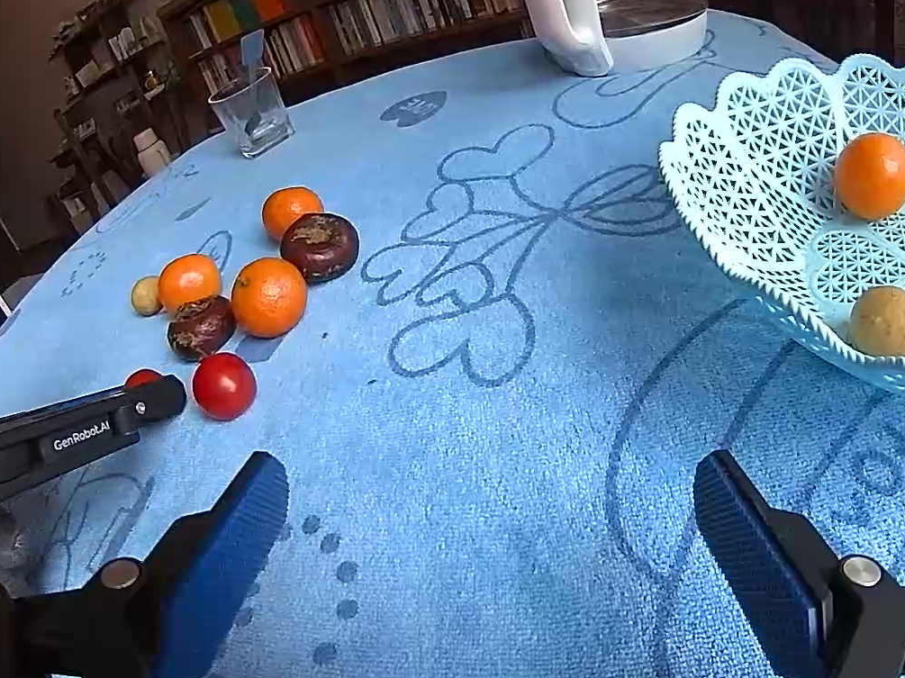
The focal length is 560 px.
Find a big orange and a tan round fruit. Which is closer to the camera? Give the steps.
Big orange: pixel (268, 293), depth: about 24.9 cm
Tan round fruit: pixel (889, 325), depth: about 13.6 cm
Depths: 13.6 < 24.9
Closer: tan round fruit
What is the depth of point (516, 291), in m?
0.233
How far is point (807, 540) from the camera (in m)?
0.073
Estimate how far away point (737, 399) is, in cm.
16.2
